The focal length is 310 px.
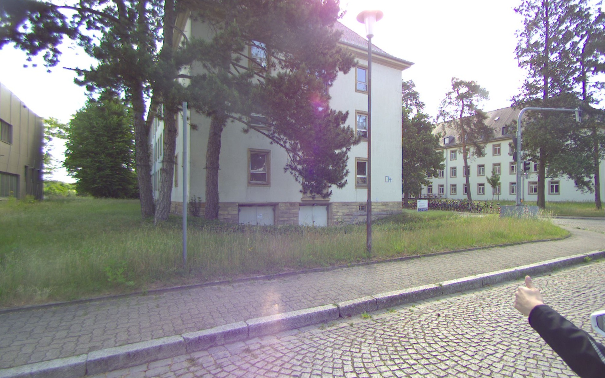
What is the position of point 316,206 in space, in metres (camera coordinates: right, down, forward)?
(0.81, 1.01, 22.09)

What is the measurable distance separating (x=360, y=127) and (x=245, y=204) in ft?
35.2

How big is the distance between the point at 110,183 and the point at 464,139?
54.8 metres

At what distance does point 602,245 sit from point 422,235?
5.17 m

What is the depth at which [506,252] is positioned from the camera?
25.5 ft

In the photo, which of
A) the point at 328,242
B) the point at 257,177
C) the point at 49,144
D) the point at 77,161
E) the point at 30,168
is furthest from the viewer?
the point at 49,144

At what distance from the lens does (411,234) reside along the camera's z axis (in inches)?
333

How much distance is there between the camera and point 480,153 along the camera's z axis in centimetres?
6023

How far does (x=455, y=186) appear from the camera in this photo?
213 ft

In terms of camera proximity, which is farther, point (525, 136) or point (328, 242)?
point (525, 136)

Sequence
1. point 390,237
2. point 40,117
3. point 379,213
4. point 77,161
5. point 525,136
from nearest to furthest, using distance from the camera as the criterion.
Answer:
point 390,237 < point 379,213 < point 525,136 < point 77,161 < point 40,117

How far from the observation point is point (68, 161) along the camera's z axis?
40430mm

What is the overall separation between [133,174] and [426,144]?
31.7 metres

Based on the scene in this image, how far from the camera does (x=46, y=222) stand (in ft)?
38.5

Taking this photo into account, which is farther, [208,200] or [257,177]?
[257,177]

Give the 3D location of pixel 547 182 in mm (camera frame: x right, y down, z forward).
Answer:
(41161, -1420, 52555)

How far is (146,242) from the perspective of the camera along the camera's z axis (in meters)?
6.65

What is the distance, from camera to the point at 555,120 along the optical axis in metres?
27.0

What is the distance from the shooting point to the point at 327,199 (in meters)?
22.1

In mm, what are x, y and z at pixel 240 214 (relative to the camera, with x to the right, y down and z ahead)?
(-3978, 1392, 19349)

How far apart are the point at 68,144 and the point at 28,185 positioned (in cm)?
1285

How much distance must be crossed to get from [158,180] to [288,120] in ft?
18.2

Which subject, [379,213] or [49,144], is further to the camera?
[49,144]
